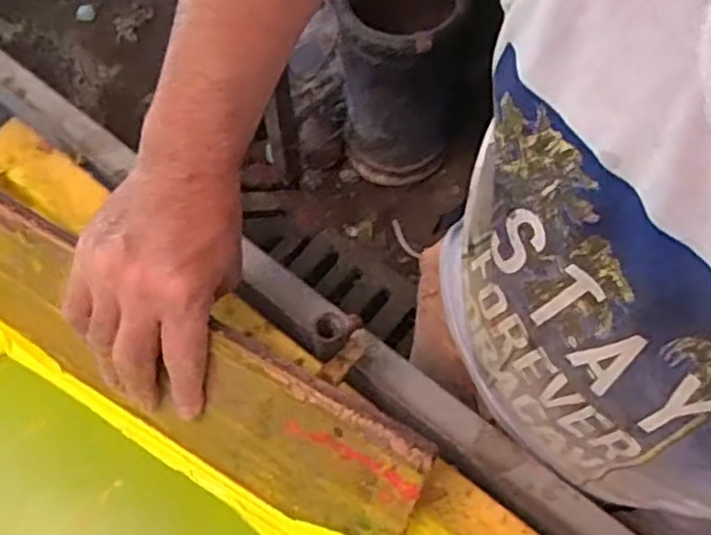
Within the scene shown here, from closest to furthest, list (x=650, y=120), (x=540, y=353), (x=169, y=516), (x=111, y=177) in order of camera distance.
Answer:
(x=650, y=120) < (x=540, y=353) < (x=169, y=516) < (x=111, y=177)

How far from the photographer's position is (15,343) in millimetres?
521

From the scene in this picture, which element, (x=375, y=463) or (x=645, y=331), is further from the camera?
(x=375, y=463)

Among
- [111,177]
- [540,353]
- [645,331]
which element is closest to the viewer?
[645,331]

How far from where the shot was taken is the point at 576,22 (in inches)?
11.16

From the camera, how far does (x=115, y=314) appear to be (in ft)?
1.38

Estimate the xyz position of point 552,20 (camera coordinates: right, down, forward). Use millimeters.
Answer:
(80, -100, 292)

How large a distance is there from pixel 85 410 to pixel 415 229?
1.20m

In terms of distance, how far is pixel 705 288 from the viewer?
299 millimetres

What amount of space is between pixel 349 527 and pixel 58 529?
0.20 m

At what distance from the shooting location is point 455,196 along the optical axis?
1.68 metres

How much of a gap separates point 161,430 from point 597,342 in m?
0.29

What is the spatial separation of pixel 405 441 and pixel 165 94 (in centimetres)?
25.1

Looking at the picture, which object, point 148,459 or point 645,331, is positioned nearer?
point 645,331

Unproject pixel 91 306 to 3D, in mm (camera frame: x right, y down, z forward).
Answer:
(-157, 23, 425)

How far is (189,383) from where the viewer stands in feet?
1.42

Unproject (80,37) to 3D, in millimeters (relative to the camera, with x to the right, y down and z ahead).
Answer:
(-741, -620, 1926)

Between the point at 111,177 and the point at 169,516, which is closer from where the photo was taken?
the point at 169,516

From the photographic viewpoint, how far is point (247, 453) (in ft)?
1.48

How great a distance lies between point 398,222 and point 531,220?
4.203ft

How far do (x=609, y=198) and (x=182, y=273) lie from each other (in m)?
0.23

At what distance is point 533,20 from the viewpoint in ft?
0.99

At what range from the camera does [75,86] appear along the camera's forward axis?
1858mm
